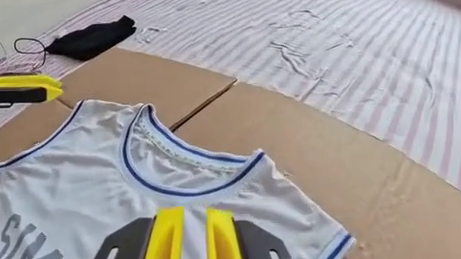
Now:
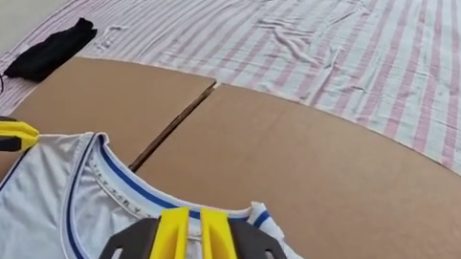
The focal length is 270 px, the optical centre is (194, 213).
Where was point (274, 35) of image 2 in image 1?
[281, 54]
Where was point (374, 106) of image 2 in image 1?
[343, 105]
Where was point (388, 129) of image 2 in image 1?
[350, 119]
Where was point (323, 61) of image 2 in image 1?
[313, 75]
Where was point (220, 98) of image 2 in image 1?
[238, 91]
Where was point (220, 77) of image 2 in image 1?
[240, 77]
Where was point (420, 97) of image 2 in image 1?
[376, 102]
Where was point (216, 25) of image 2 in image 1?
[237, 40]
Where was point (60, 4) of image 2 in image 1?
[97, 0]
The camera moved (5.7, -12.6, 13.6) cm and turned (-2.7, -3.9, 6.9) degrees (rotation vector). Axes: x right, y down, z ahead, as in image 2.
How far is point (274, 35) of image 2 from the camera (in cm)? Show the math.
Match in image 1: (281, 54)
Lens distortion: too large to triangulate
Depth by eye ≈ 42.8 cm
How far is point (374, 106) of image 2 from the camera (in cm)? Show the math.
Match in image 1: (343, 105)
Lens distortion: too large to triangulate
Depth by eye ≈ 29.4 cm
